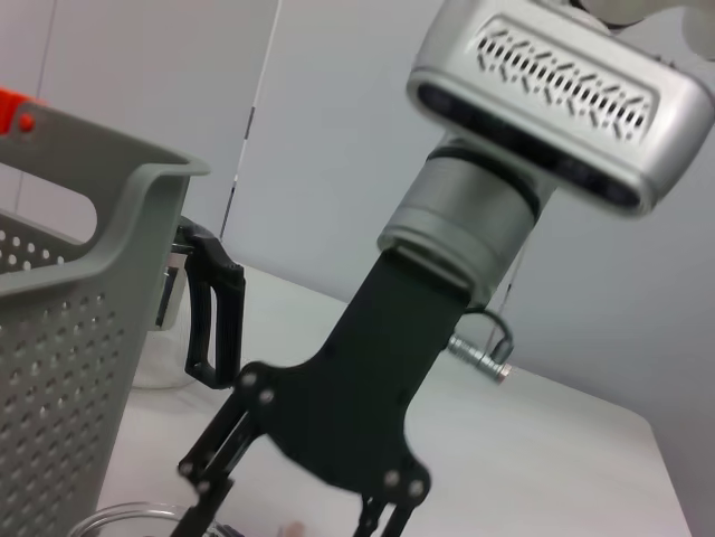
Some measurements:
Estimate the camera's range to the spot at (296, 200).
1: 88 centimeters
2: 43 centimeters

1

How far from the camera would you say the spot at (305, 47) is?
1: 166 centimeters
2: 329 centimeters
3: 84 centimeters
4: 42 centimeters

3

The spot at (28, 346) and the spot at (131, 479): which one is nearer to the camera?
1: the spot at (28, 346)
2: the spot at (131, 479)

1

Which is farther away in this picture, the spot at (359, 414) or the spot at (294, 283)?
1: the spot at (294, 283)
2: the spot at (359, 414)

1

Depth of the spot at (565, 434) from the viewer?
1: 65 centimeters
2: 417 centimeters
3: 224 centimeters
4: 121 centimeters

1

Find the real distance, not the image one, between the spot at (294, 283) and the spot at (28, 346).
1: 66 centimeters
2: 32 centimeters
3: 133 centimeters
4: 16 centimeters

1

